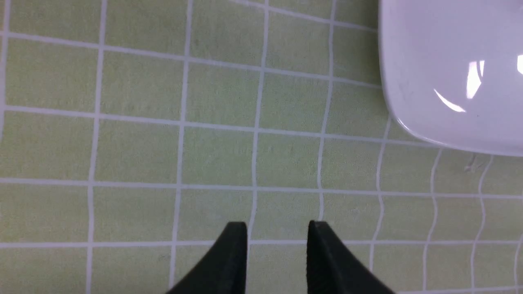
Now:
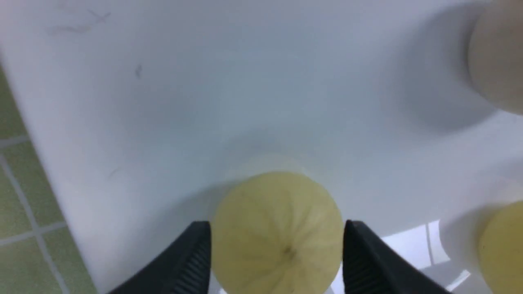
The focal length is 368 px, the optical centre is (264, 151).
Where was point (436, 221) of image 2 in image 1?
out of view
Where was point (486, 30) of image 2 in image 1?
out of view
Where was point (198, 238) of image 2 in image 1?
on the gripper
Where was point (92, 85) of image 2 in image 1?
out of view
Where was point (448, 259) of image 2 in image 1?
out of view
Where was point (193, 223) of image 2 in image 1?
on the gripper
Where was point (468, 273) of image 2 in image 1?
out of view
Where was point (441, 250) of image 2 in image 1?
out of view
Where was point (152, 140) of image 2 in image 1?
out of view
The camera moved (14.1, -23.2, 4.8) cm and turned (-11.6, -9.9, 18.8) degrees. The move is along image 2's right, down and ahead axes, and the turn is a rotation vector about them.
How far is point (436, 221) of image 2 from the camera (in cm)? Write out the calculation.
In image 1: out of view, so can't triangulate
Depth ≈ 19.0 cm
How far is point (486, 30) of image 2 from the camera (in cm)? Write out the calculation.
In image 1: out of view, so can't triangulate
Depth ≈ 15.5 cm
